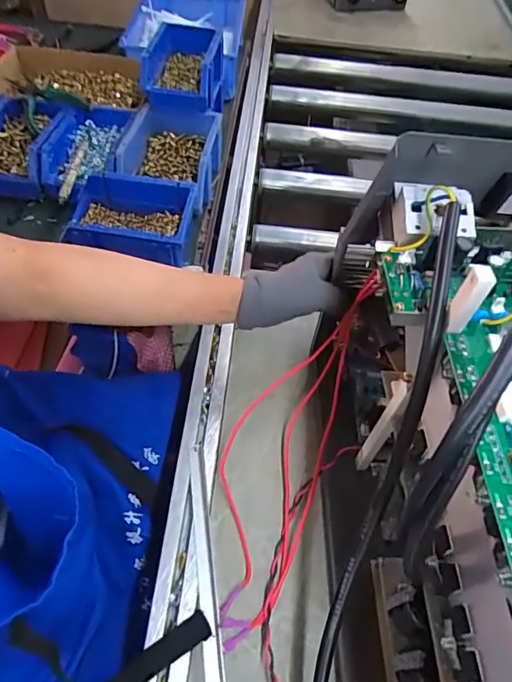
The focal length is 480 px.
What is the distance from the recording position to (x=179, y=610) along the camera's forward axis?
422 millimetres

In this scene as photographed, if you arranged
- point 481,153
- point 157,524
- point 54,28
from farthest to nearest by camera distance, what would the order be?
point 54,28 → point 157,524 → point 481,153

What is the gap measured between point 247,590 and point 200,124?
0.643 metres

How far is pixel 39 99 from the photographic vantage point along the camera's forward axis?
0.706m

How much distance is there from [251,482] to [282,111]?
840mm

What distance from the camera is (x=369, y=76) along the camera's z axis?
43.69 inches

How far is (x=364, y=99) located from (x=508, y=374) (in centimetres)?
95.2

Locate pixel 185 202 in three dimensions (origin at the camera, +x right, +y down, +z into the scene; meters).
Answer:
(-0.090, -0.177, 0.609)

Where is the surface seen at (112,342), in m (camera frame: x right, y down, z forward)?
(-0.238, 0.002, 0.787)

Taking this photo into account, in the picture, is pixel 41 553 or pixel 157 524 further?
pixel 157 524

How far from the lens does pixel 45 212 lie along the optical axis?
2.217ft

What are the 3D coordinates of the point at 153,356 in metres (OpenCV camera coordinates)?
(-0.156, 0.024, 0.725)

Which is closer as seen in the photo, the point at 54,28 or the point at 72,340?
the point at 72,340

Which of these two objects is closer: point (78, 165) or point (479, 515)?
point (479, 515)

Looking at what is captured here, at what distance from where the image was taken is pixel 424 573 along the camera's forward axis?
1.070 ft

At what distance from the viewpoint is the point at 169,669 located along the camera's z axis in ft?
1.303

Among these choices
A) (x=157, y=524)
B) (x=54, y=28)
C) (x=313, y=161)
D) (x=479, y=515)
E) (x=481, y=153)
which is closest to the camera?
(x=479, y=515)

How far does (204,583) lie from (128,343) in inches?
16.34

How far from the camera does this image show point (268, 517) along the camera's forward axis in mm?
473

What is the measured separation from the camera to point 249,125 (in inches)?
34.20

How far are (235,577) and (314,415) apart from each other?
0.605 ft

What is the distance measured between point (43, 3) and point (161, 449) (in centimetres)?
182.4

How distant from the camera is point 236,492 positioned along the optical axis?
48.3 centimetres
